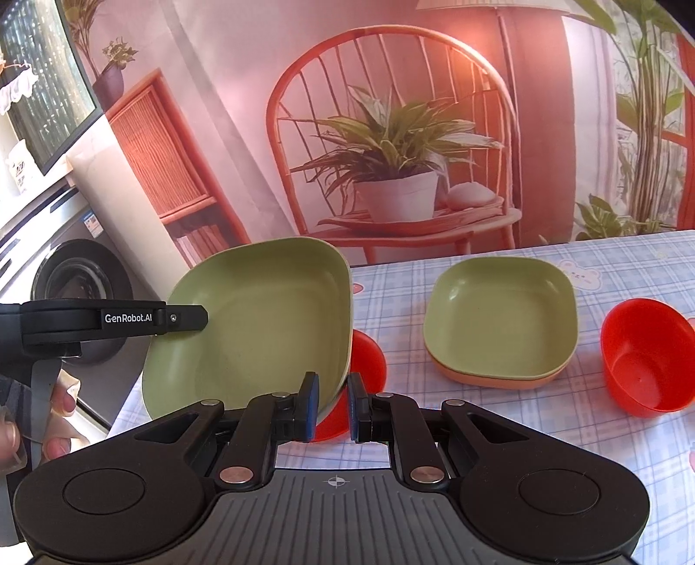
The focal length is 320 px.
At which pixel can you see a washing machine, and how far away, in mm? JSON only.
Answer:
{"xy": [83, 278], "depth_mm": 1052}

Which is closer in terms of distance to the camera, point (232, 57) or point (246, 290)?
point (246, 290)

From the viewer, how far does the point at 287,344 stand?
18.6 centimetres

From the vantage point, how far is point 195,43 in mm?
371

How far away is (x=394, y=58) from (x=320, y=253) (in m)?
0.37

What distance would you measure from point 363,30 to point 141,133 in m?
0.46

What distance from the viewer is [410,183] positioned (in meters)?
0.50

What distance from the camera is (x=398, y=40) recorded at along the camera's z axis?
0.34m

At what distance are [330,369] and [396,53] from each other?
0.44 m

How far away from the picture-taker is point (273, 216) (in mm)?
618

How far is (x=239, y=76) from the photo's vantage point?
41.6 centimetres

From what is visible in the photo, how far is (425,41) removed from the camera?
33.2 cm

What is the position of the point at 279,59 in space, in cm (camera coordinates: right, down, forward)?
(-8.0, -37.1, 38.9)

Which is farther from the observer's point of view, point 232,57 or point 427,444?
point 232,57

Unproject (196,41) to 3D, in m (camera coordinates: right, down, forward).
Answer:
(-0.225, -0.432, 0.370)

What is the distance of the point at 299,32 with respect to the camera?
352mm

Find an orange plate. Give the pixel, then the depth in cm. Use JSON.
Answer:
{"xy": [499, 384], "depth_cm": 23.4}

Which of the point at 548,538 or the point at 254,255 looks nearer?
the point at 548,538

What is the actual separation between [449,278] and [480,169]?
0.862 feet
